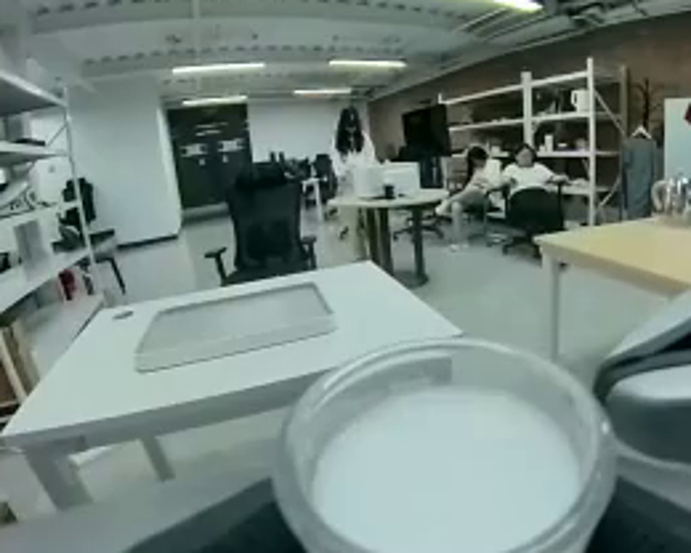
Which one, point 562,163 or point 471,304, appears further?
point 562,163

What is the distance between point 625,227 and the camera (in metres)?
0.99

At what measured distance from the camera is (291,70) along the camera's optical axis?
4.64 meters

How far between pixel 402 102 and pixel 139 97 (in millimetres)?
3296

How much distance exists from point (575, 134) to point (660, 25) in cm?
120.2

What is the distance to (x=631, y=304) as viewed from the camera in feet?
5.87

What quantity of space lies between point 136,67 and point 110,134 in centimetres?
99.7

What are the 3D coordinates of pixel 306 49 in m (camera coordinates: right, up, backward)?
(-0.552, 2.675, -4.477)

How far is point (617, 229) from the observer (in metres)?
0.99

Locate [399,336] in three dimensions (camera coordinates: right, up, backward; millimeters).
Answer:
(73, -83, -546)

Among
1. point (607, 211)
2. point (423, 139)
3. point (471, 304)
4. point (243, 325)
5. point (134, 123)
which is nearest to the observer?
point (243, 325)

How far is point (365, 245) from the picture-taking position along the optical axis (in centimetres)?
272.1

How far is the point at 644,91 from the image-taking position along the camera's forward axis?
2158mm

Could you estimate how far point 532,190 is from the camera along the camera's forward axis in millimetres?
2633

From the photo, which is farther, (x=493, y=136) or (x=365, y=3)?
(x=493, y=136)

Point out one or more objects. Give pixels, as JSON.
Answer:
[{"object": "white cup", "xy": [439, 509]}]

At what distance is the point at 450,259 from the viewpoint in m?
2.94

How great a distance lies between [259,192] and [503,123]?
2619 mm
